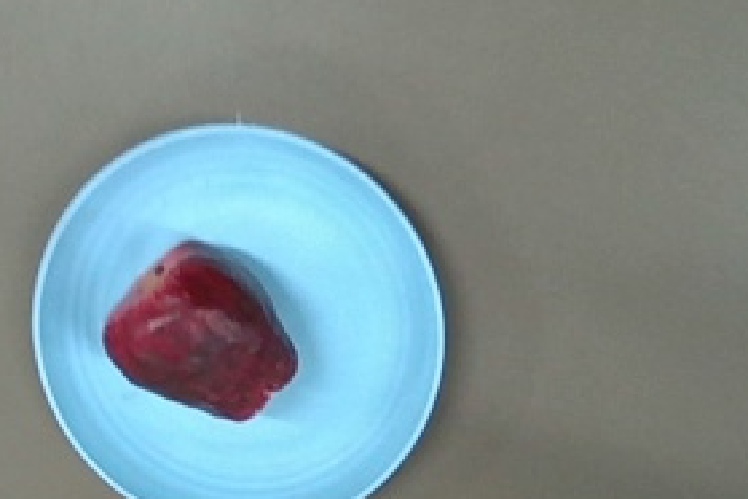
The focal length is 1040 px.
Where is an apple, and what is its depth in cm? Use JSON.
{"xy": [202, 334], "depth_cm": 44.9}
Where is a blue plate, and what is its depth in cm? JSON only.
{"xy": [352, 323], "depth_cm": 50.3}
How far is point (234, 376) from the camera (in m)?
0.461
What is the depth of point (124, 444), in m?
0.525
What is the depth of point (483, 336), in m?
0.502
